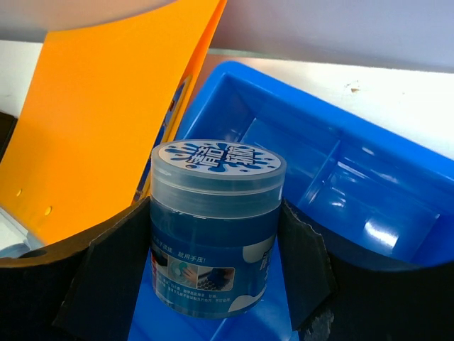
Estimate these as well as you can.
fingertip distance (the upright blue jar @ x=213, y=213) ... 1.7 inches
